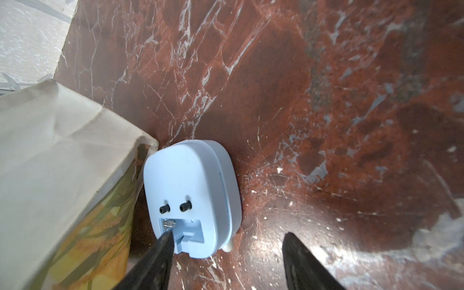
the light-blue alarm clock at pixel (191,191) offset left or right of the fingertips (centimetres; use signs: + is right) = -2.8
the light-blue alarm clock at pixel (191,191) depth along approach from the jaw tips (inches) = 1.4
